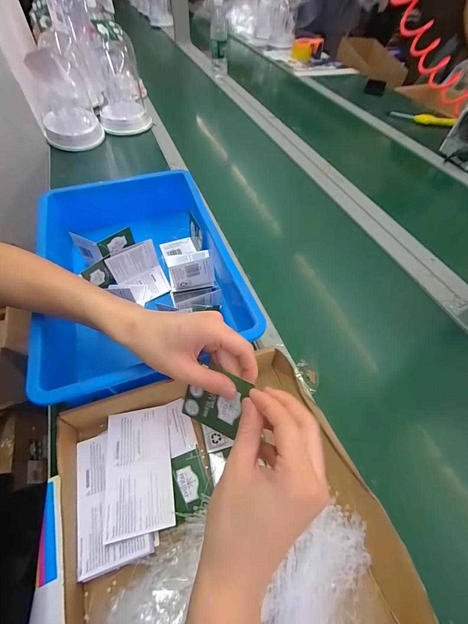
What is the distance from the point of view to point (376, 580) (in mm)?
264

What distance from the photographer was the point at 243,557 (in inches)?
6.99

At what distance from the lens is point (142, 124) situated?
0.856 m

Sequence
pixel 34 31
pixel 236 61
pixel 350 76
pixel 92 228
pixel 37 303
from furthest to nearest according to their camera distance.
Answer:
pixel 236 61
pixel 350 76
pixel 34 31
pixel 92 228
pixel 37 303

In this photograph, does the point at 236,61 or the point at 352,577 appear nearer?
the point at 352,577

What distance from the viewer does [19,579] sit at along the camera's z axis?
330 millimetres

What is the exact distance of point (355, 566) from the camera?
10.42 inches

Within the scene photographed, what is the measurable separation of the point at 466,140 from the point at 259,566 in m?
1.037

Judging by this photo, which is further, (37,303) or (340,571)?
(37,303)

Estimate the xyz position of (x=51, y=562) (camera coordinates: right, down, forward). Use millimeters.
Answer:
(-187, 256, 283)

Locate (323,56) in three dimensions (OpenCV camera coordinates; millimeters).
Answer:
(459, -1305, 1417)

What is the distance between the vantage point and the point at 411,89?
1.176 metres

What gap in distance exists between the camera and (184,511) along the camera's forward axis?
30.0cm

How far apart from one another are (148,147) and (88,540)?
2.975 feet

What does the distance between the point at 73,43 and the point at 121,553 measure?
4.528 feet

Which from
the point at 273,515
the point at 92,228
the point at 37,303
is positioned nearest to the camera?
the point at 273,515

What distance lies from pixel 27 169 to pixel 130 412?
0.817m

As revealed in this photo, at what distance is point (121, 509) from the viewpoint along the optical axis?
0.289 metres

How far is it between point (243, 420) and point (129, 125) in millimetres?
950

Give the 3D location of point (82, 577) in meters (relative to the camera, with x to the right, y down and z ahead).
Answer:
(-0.143, 0.251, 0.262)

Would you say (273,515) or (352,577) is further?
(352,577)

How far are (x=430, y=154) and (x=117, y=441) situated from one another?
104.0 centimetres

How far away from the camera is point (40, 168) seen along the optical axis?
787 mm
